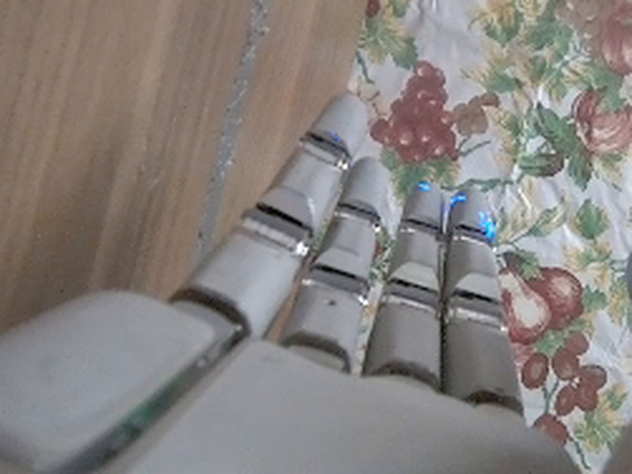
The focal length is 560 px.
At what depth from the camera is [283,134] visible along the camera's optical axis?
1.269 feet

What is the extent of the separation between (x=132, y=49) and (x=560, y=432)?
0.50 meters

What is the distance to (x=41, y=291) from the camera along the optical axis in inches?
7.60

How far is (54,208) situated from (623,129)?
0.48 metres

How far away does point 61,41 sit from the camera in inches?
6.78

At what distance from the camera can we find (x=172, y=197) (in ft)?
0.85

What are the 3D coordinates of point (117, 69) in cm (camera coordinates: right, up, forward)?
(-5.6, 4.7, 19.8)

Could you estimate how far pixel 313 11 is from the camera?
383 millimetres

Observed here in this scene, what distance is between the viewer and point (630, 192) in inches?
19.50

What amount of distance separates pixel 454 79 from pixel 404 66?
0.05 m

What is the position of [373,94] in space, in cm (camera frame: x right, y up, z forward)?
(5.8, 12.5, 54.3)

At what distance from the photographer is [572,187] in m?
0.51

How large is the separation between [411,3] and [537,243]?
0.24 metres

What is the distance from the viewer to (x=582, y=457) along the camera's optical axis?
0.52 meters

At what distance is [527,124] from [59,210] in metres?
0.43

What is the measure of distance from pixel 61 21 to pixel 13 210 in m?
0.05

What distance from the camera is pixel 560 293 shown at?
1.694 ft

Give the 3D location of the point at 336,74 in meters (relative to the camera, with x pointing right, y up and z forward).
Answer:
(0.021, 0.125, 0.488)
